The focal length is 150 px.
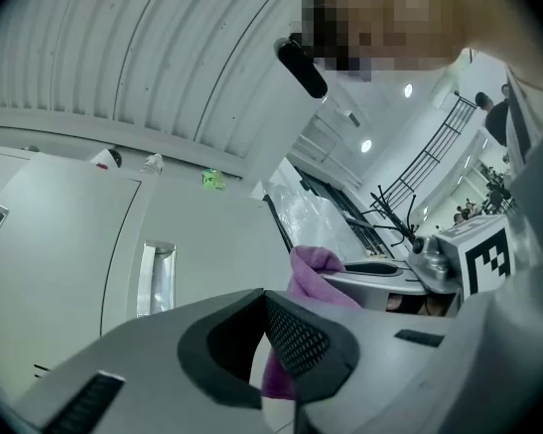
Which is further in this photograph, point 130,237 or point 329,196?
point 329,196

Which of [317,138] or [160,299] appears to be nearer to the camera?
[160,299]

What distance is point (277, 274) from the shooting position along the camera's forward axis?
10.83 inches

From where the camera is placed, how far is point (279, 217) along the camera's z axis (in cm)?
40.7

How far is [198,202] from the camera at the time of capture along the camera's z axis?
0.287m

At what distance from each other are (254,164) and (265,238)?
1034 mm

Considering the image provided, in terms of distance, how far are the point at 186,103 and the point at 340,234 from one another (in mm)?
1330

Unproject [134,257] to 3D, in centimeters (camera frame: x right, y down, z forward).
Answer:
(-16.9, 5.2, 14.4)

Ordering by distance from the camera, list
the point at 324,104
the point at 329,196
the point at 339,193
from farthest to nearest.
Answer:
1. the point at 339,193
2. the point at 329,196
3. the point at 324,104

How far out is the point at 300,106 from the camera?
937 mm

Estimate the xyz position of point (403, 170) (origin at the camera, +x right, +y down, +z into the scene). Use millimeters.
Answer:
(4894, -1695, 4381)

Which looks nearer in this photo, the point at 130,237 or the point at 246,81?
the point at 130,237

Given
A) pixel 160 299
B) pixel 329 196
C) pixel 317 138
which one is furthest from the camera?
pixel 329 196

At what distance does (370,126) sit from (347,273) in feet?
20.093

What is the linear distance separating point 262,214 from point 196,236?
18.9 cm

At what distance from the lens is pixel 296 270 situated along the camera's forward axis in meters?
0.144

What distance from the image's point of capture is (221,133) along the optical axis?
1.146 meters

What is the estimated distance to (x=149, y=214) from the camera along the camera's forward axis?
20.6 centimetres

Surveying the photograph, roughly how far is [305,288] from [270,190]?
39.0 cm

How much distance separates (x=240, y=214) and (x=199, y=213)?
9.6 cm

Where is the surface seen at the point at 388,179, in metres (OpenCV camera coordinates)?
(4.498, -1.422, 4.832)

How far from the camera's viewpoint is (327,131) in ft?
13.149

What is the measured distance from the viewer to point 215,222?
0.912 ft
